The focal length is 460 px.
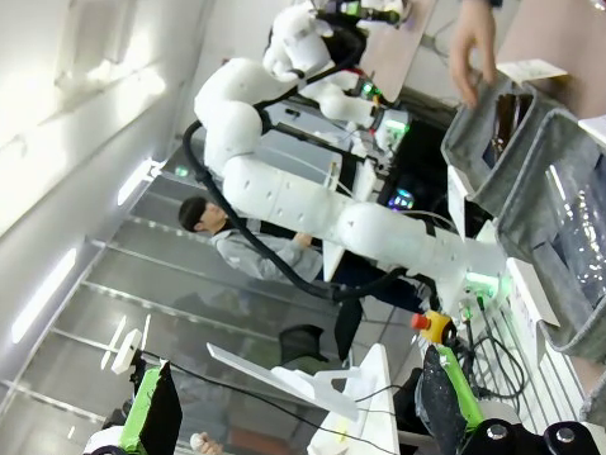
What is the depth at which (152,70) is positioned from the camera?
166.13 inches

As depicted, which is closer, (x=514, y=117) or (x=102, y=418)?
(x=514, y=117)

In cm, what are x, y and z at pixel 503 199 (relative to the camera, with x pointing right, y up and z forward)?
(32.5, 4.9, 70.3)

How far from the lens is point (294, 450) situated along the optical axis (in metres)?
3.219

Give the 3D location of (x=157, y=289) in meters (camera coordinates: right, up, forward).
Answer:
(-1.263, -0.533, 3.871)

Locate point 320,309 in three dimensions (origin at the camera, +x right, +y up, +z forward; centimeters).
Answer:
(16.3, -76.6, 426.9)

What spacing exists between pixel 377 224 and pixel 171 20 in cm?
420.8

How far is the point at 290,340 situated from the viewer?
324.0 centimetres

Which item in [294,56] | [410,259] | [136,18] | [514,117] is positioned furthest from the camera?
[136,18]

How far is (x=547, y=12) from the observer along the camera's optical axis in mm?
798

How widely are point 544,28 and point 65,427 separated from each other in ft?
9.927

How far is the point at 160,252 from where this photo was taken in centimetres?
426.9

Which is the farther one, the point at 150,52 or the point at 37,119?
the point at 150,52

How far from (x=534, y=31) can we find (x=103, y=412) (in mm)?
3013

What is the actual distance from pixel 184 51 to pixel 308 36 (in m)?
4.454

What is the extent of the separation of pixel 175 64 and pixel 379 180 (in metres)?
3.726

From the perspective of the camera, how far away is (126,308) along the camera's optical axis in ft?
11.656

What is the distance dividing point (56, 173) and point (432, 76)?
8.101 ft

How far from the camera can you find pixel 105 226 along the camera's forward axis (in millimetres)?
4193

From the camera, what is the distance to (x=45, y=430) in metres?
2.330

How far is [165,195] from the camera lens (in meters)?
5.100

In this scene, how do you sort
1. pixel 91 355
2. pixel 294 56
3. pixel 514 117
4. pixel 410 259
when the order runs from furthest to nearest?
pixel 91 355
pixel 294 56
pixel 410 259
pixel 514 117

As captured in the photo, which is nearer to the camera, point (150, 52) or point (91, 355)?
point (91, 355)
